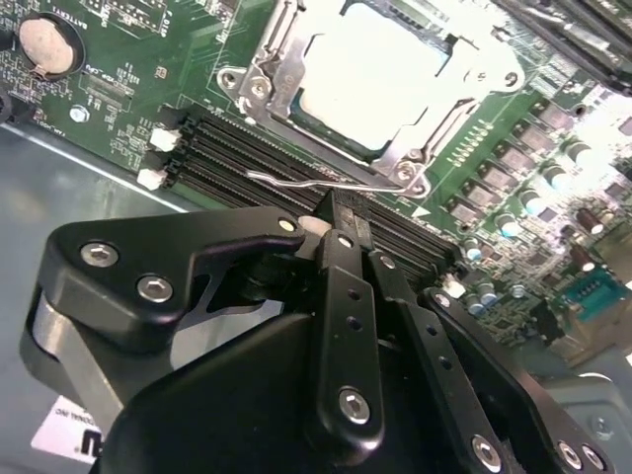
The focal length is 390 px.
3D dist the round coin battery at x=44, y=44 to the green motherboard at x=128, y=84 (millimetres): 31
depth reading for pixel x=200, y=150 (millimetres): 173
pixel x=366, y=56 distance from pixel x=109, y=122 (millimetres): 116
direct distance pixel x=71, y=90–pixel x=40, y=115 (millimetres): 21
